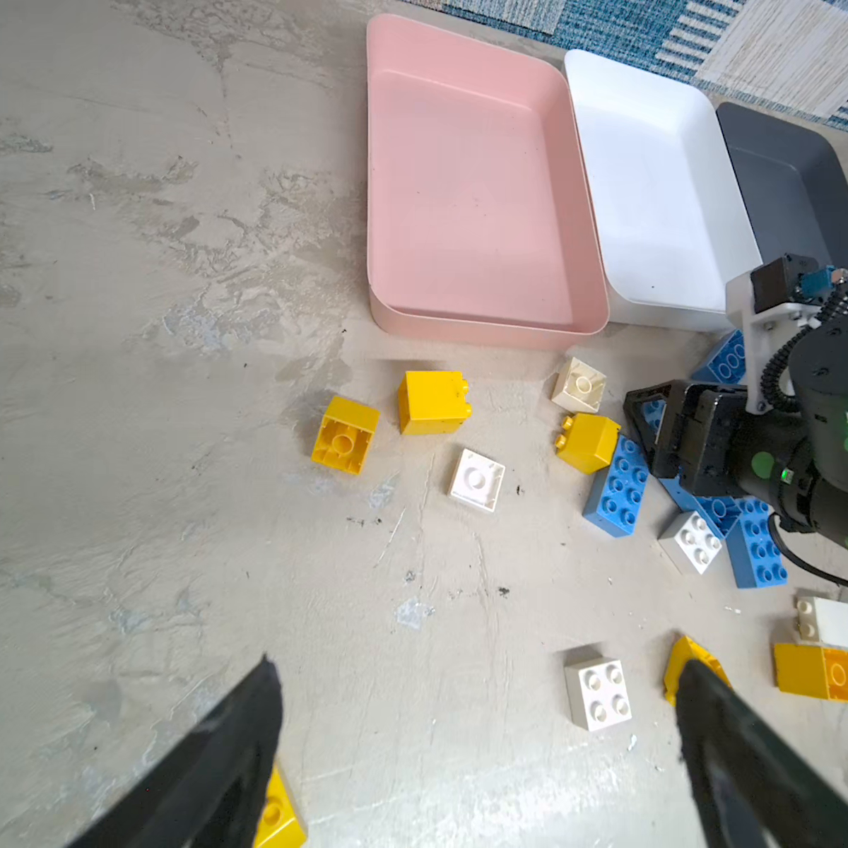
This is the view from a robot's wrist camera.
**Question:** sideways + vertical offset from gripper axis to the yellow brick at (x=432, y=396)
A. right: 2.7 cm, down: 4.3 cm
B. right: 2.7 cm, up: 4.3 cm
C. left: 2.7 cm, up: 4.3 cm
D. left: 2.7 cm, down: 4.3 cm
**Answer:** D

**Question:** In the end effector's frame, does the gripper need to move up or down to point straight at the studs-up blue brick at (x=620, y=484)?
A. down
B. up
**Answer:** A

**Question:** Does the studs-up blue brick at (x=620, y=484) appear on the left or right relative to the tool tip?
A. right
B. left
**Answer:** A

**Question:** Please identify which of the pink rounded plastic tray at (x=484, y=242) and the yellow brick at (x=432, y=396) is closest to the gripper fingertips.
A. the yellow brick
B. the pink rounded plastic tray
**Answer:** A

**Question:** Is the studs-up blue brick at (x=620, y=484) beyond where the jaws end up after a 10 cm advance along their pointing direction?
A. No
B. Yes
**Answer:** B

